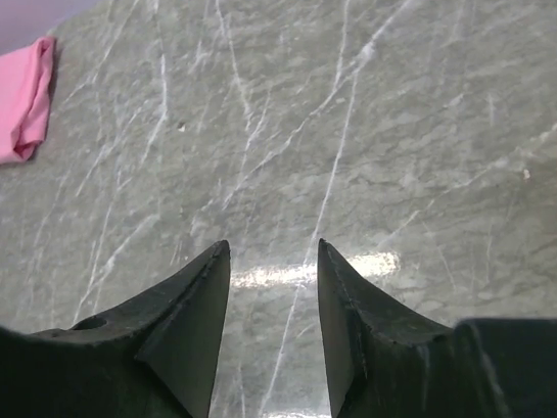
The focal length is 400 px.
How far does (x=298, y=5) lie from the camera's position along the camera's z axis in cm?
44.3

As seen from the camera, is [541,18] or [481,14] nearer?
[541,18]

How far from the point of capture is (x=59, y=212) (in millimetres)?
572

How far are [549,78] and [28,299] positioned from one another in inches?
25.81

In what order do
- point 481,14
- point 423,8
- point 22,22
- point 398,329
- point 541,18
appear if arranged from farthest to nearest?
point 22,22, point 423,8, point 481,14, point 541,18, point 398,329

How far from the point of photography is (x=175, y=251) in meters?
0.45

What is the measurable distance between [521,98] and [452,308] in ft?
0.57

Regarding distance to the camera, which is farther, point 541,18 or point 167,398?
point 541,18

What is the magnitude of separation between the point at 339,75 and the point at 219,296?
32.0cm

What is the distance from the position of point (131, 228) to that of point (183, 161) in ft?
0.34

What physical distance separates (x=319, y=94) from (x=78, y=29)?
0.49 meters

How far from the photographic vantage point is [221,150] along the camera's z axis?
0.45m

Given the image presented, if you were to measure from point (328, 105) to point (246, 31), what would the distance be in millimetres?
160

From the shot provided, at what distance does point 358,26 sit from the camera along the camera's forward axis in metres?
0.40

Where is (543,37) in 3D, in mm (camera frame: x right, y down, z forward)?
(211, -137, 311)

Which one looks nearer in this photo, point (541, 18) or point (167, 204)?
point (541, 18)

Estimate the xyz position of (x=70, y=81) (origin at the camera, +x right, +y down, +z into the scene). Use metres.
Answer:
(-0.333, -0.204, 0.640)

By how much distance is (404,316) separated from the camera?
82 millimetres

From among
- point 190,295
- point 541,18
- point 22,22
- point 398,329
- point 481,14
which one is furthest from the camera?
point 22,22

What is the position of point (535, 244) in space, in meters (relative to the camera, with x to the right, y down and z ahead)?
(0.185, 0.026, 0.283)

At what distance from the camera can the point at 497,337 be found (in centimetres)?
3.3

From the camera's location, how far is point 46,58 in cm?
65.6

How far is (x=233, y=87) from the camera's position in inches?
18.21
